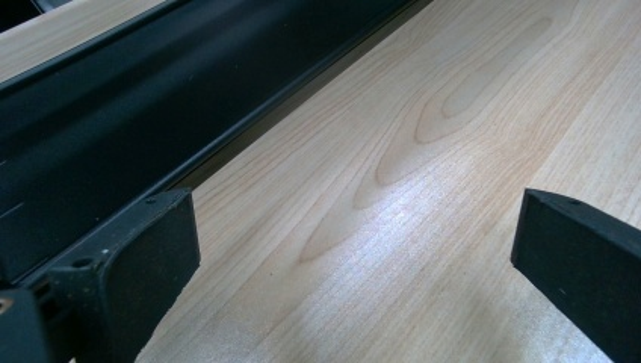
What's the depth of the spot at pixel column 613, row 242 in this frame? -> In camera coordinates, the spot at pixel column 613, row 242 has a depth of 0.06 meters.
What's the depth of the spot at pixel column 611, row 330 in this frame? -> In camera coordinates, the spot at pixel column 611, row 330 has a depth of 0.07 meters.
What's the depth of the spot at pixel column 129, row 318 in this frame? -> In camera coordinates, the spot at pixel column 129, row 318 has a depth of 0.07 meters.
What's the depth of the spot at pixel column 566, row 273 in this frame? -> In camera coordinates, the spot at pixel column 566, row 273 has a depth of 0.08 meters.
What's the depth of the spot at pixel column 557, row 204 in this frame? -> In camera coordinates, the spot at pixel column 557, row 204 has a depth of 0.08 meters.
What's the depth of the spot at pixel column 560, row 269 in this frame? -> In camera coordinates, the spot at pixel column 560, row 269 has a depth of 0.08 meters.
